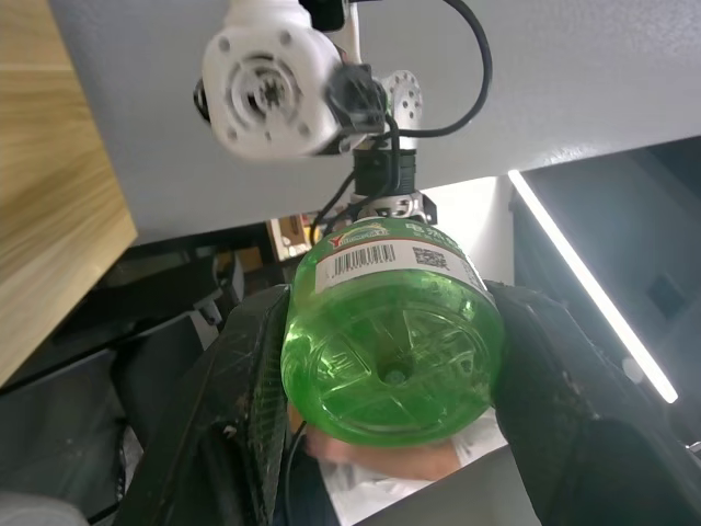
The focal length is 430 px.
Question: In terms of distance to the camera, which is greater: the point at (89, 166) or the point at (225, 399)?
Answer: The point at (89, 166)

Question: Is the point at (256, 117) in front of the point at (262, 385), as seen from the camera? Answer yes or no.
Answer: No

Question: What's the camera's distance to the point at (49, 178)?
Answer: 37.4 cm

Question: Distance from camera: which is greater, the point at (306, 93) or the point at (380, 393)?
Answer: The point at (306, 93)

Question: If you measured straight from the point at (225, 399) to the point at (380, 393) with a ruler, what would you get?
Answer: 3.2 cm

